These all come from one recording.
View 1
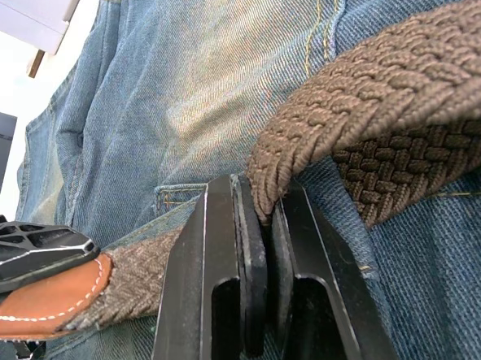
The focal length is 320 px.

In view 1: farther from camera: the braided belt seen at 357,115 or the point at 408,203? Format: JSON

{"result": "point at 408,203"}

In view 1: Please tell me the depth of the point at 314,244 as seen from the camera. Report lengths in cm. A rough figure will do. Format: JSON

{"result_cm": 6}

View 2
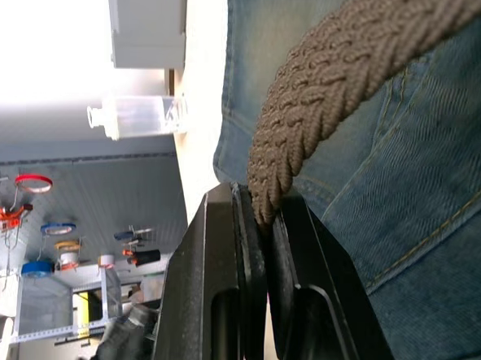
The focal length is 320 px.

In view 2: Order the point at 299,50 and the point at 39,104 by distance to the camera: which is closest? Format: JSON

{"result": "point at 299,50"}

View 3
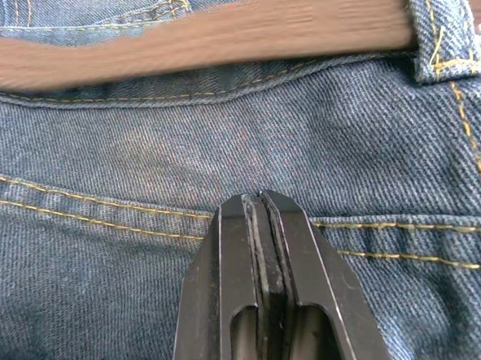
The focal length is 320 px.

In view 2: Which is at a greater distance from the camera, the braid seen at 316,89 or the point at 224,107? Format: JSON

{"result": "point at 224,107"}

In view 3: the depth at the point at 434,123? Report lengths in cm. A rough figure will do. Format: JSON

{"result_cm": 8}

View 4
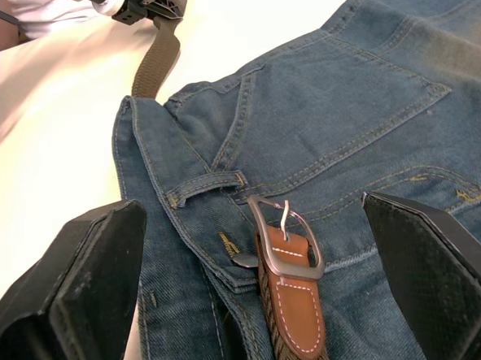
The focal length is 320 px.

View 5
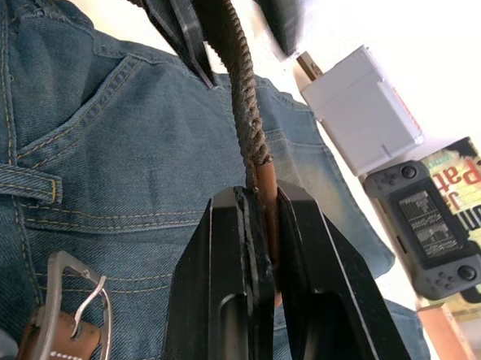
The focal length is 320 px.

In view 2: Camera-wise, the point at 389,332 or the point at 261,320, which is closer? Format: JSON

{"result": "point at 261,320"}

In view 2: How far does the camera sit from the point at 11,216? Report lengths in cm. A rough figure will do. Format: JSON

{"result_cm": 105}

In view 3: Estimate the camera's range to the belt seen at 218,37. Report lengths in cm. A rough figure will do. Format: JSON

{"result_cm": 10}

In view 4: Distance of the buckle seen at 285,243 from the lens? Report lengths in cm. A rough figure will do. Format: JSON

{"result_cm": 15}

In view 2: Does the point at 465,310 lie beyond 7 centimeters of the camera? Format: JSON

{"result": true}

